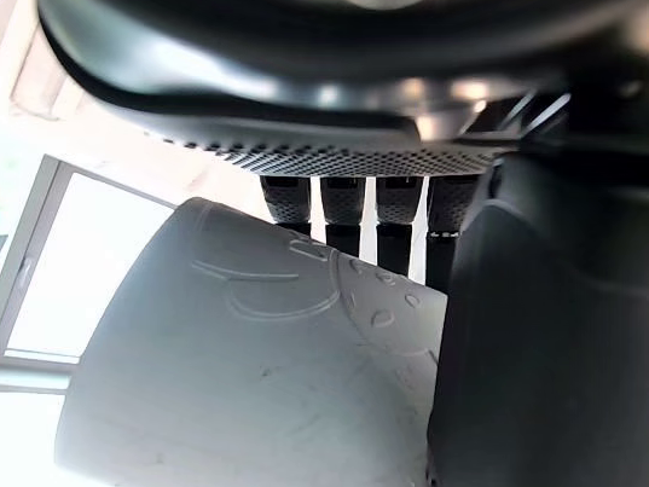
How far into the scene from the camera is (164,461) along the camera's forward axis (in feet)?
0.22

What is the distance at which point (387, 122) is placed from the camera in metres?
0.05

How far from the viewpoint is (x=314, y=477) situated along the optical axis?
2.51 inches

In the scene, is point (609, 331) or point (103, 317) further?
point (103, 317)

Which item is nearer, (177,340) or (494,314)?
(494,314)

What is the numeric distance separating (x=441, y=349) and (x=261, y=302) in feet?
0.12

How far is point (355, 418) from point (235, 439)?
0.02 metres

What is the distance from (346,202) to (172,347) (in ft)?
0.26

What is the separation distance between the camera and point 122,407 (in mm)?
66

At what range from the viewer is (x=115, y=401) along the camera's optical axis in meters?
0.07

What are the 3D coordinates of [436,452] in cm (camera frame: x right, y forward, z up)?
(1.9, 5.8, -3.6)

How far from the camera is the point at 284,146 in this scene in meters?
0.07

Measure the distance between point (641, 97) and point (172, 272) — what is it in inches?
3.07

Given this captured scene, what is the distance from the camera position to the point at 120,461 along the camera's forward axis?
66 millimetres

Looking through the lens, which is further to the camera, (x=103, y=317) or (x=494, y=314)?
(x=103, y=317)

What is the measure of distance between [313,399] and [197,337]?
0.03m

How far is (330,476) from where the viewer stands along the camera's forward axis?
2.50 inches

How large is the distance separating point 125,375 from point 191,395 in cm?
1.2

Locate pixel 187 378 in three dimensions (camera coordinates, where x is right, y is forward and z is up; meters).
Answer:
(-0.025, 0.067, -0.025)

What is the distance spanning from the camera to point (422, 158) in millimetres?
65

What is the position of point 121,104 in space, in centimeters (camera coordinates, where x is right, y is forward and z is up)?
(-2.9, 5.6, 2.0)

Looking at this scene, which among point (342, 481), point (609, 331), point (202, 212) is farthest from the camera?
point (202, 212)

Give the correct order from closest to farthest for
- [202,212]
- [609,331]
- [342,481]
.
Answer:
[609,331]
[342,481]
[202,212]
